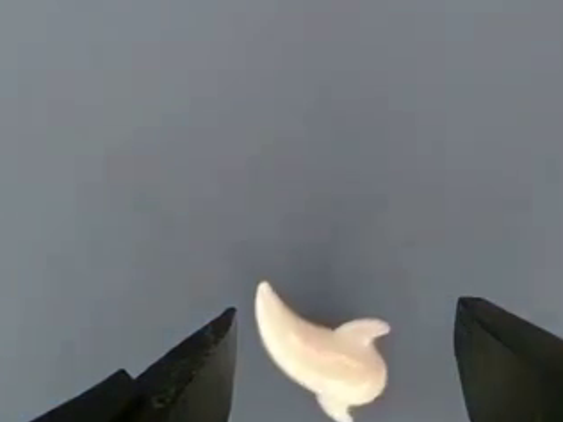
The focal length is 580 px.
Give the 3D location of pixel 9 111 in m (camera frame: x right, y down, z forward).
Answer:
(-0.062, -0.023, 0.132)

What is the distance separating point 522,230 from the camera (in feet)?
0.435

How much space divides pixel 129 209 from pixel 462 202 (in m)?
0.077

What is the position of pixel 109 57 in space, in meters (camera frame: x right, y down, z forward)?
(-0.039, -0.035, 0.132)

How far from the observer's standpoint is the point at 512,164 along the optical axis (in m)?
0.132

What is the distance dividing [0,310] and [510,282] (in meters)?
0.119

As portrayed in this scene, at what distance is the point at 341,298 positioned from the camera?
13.3 centimetres

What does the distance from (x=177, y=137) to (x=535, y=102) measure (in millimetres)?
82

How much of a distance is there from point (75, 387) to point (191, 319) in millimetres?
32

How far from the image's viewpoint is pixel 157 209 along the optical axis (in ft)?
0.436

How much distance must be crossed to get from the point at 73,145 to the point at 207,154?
0.031 metres

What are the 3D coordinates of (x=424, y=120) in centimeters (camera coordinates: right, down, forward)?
(3.3, -2.1, 13.2)

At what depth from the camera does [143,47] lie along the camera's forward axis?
0.432 ft

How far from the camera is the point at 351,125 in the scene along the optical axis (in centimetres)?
13.2

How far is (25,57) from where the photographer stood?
0.433ft

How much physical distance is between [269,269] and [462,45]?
2.65 inches

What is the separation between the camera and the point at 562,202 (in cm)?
13.2

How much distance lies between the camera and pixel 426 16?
0.430 feet
